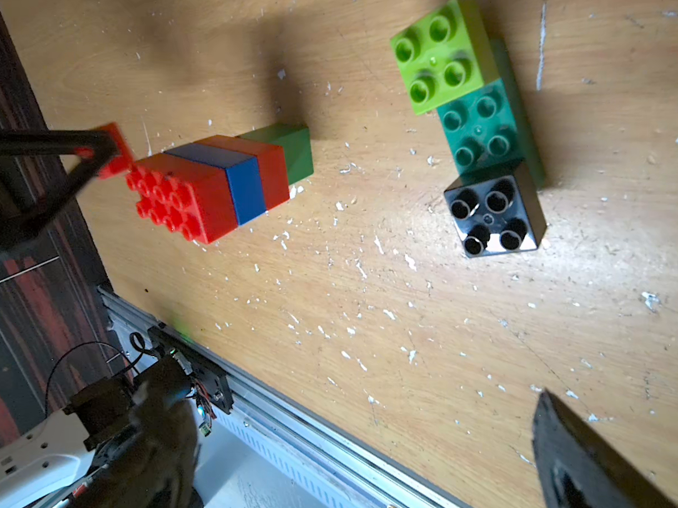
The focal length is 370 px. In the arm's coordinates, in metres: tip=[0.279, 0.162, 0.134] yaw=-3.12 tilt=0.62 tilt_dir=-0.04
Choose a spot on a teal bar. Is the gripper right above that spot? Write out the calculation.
Teal bar: at (488, 128)
Going straight down, the gripper lands at: (478, 259)
Gap right in the image ≈ -0.009 m, ignoring height (the point only appears right of the landing spot because of the viewpoint)
Gap up in the image ≈ 0.046 m
Image right, in the arm's axes = (cos(yaw), sin(yaw)) = (cos(-3.12), sin(-3.12)) = (-1.000, -0.022)
Image up, in the arm's axes = (-sin(yaw), cos(yaw)) = (0.022, -1.000)
Move = gap right × image right + gap up × image up = -0.009 × (-1.000, -0.022) + 0.046 × (0.022, -1.000) = (0.010, -0.046) m
Goal = tip + move = (0.279, 0.162) + (0.010, -0.046) = (0.289, 0.116) m
Distance to move = √(0.010² + (-0.046)²) = 0.047 m
Lined up (within 0.02 m)? 0.047 ≥ 0.02, so no
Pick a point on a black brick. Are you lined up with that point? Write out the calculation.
Black brick: at (491, 212)
Going straight down, the gripper lands at: (478, 259)
Gap right in the image ≈ 0.002 m
Gap up in the image ≈ 0.021 m
Image right, in the arm's axes = (cos(yaw), sin(yaw)) = (cos(-3.12), sin(-3.12)) = (-1.000, -0.022)
Image up, in the arm's axes = (-sin(yaw), cos(yaw)) = (0.022, -1.000)
Move = gap right × image right + gap up × image up = 0.002 × (-1.000, -0.022) + 0.021 × (0.022, -1.000) = (-0.002, -0.021) m
Goal = tip + move = (0.279, 0.162) + (-0.002, -0.021) = (0.277, 0.141) m
Distance to move = √((-0.002)² + (-0.021)²) = 0.021 m
Lined up (within 0.02 m)? 0.021 ≥ 0.02, so no
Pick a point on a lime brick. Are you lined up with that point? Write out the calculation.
Lime brick: at (440, 54)
Going straight down, the gripper lands at: (478, 259)
Gap right in the image ≈ -0.026 m
Gap up in the image ≈ 0.075 m
Image right, in the arm's axes = (cos(yaw), sin(yaw)) = (cos(-3.12), sin(-3.12)) = (-1.000, -0.022)
Image up, in the arm's axes = (-sin(yaw), cos(yaw)) = (0.022, -1.000)
Move = gap right × image right + gap up × image up = -0.026 × (-1.000, -0.022) + 0.075 × (0.022, -1.000) = (0.028, -0.074) m
Goal = tip + move = (0.279, 0.162) + (0.028, -0.074) = (0.307, 0.088) m
Distance to move = √(0.028² + (-0.074)²) = 0.079 m
Lined up (within 0.02 m)? 0.079 ≥ 0.02, so no
